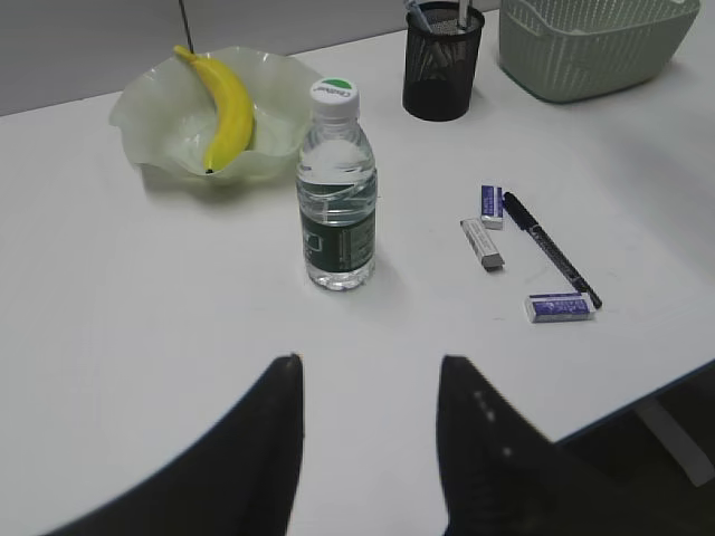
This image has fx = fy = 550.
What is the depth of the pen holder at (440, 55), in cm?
58.1
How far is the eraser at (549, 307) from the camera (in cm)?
43.5
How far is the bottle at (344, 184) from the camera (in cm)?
38.8
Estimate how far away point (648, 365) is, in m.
0.408
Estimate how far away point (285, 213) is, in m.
0.515
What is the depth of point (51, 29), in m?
0.587
